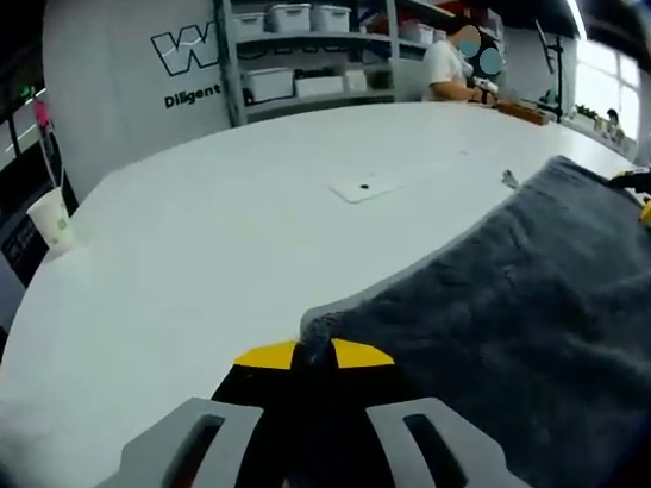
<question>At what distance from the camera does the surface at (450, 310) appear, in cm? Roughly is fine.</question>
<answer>13 cm.</answer>
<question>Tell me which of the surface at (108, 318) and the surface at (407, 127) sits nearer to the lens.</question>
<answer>The surface at (108, 318).</answer>
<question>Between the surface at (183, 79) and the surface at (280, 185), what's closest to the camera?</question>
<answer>The surface at (280, 185).</answer>
